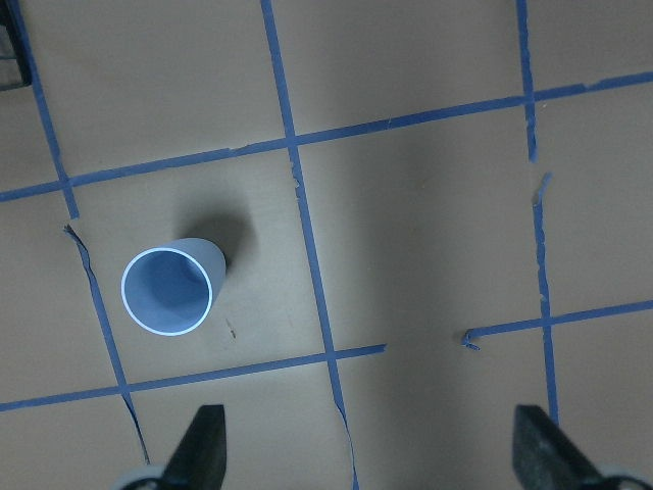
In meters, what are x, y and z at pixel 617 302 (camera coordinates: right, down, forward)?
(0.312, 0.060, 0.510)

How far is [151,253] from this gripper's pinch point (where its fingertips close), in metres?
0.33

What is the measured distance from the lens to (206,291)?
50.6 centimetres

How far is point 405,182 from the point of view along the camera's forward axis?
485mm

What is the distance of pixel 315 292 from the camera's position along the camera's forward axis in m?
0.51

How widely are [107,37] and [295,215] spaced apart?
0.821 ft

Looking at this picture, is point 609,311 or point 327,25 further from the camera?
point 609,311

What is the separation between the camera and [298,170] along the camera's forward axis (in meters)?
0.48

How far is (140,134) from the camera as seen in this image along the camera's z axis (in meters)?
0.48

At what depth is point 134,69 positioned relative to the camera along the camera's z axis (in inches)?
18.24

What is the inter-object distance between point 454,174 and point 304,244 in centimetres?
17.0

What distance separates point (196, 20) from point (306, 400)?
1.356ft

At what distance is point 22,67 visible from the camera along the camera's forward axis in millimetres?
460

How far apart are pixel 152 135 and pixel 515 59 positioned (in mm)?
366

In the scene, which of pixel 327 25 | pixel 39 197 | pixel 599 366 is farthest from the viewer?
pixel 599 366

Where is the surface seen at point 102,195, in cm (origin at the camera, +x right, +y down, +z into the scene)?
(-23.5, -5.3, 49.0)

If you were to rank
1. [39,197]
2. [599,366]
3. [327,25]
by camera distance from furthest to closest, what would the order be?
[599,366] → [39,197] → [327,25]

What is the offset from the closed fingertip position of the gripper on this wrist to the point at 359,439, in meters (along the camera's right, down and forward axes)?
(0.023, 0.165, 0.388)

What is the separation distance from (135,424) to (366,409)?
10.55 inches

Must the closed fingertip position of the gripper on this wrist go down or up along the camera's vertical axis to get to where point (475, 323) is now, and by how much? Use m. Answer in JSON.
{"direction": "down", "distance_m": 0.026}

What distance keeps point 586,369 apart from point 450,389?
0.499ft

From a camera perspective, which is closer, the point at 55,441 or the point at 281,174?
the point at 281,174

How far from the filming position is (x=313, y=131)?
475 mm

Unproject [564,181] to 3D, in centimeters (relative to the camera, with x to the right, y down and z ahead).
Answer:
(24.0, -6.7, 48.3)

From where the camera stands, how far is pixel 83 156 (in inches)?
18.97

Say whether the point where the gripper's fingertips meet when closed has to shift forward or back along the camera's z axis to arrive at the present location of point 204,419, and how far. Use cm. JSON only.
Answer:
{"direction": "back", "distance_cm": 2.6}

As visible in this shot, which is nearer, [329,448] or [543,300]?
[543,300]
